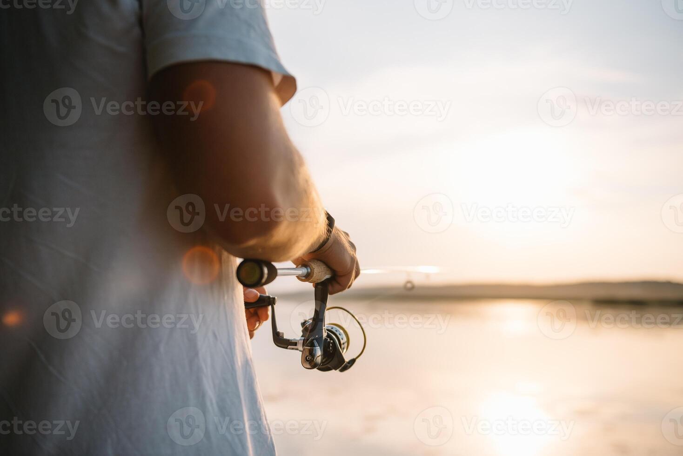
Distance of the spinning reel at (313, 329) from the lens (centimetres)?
100.7 centimetres
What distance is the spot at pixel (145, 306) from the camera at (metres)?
0.613 metres
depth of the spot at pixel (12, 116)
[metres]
0.617 metres
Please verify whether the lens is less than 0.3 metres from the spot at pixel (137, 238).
nope
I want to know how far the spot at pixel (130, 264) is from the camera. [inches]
24.0 inches
